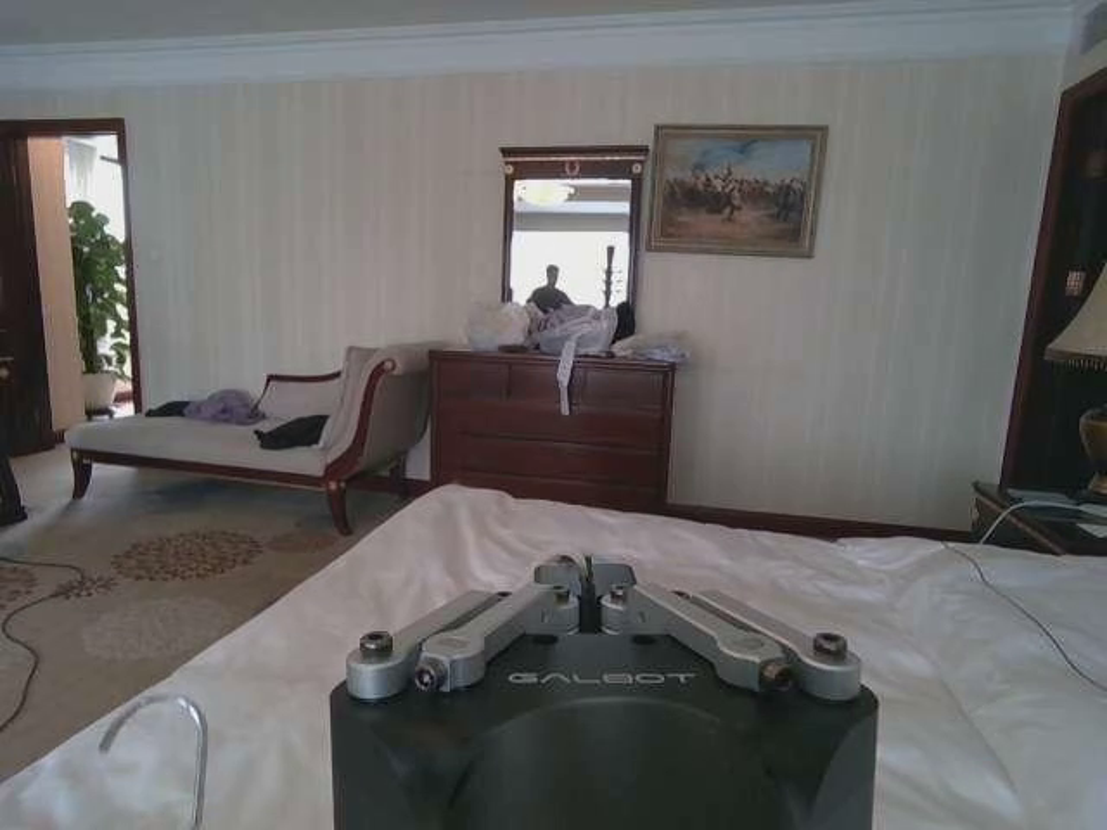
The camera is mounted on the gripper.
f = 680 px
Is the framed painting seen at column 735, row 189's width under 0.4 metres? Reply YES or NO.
NO

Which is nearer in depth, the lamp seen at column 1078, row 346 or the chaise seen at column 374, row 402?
the lamp

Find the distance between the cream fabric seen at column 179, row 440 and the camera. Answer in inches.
135.6 inches

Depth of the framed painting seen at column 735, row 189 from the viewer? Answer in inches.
131.2 inches

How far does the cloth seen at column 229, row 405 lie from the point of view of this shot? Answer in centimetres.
382.6 centimetres

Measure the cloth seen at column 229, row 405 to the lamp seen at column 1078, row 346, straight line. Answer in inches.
151.0 inches

